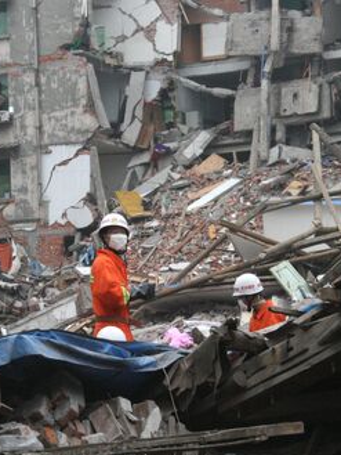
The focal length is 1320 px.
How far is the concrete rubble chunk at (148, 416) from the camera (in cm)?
917.2
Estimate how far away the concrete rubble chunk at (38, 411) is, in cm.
841.4
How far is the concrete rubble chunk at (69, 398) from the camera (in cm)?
857.8
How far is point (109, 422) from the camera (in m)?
8.695
